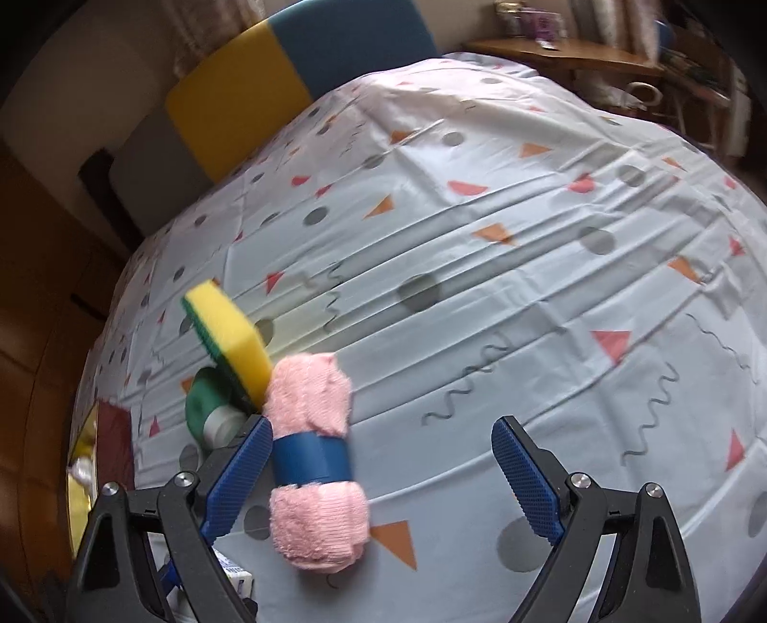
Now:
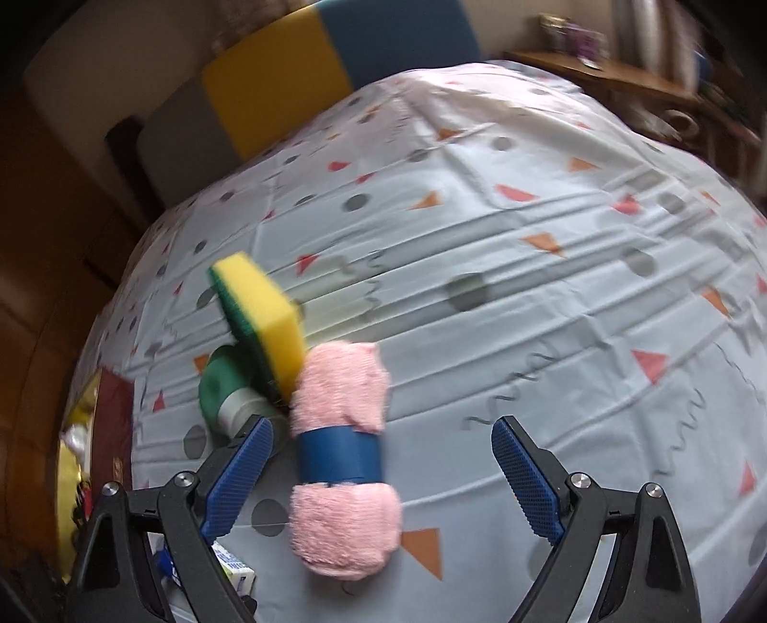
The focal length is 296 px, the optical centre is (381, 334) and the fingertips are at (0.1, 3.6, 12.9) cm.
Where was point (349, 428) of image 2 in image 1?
[314, 433]
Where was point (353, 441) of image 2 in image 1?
[318, 444]
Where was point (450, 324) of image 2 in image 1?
[404, 326]
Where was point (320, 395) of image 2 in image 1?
[285, 405]
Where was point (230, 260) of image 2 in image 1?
[200, 288]
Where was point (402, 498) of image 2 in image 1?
[370, 494]
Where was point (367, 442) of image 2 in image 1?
[332, 444]
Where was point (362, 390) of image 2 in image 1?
[322, 397]
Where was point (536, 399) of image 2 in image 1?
[492, 390]
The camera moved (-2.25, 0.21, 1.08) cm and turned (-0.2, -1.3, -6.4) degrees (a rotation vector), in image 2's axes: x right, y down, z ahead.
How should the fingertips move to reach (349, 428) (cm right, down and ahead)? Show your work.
Match in image 1: (314, 433)
Lens distortion: too large to triangulate
Estimated depth ~ 13.7 cm
Right of the camera ~ -1.5 cm
Down from the camera ~ 4.5 cm
Offset = (right, down, depth) - fingertips = (-1.5, 4.5, 13.7) - (0.1, 3.6, 12.9) = (-1.6, 0.9, 0.8) cm
Between the fingers? maybe
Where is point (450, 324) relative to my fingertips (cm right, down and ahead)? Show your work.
Match in image 1: (404, 326)
Lens distortion: small
With the camera's turn undone = (404, 326) rotated by (0.2, 1.3, 6.4) degrees = (412, 328)
Shift in x = 412 - 450 = -38 px
Pixels from centre = 412 - 381 = 31 px
Depth = (focal length * move right - pixels from centre * move ahead) / shift = (296 * (-2.25) - 31 * 1.08) / (-38) = (-666 - 33.48) / (-38) = -699.48 / (-38) = 18.4 cm
Right of the camera = (x - centre x) * depth / focal length = (450 - 381) * 18.4 / 296 = 4.3 cm
Down from the camera = (y - centre y) * depth / focal length = (324 - 334) * 18.4 / 296 = -0.6 cm
Offset = (right, down, depth) - fingertips = (4.3, -0.6, 18.4) - (0.1, 3.6, 12.9) = (4.2, -4.2, 5.5) cm
Between the fingers? no
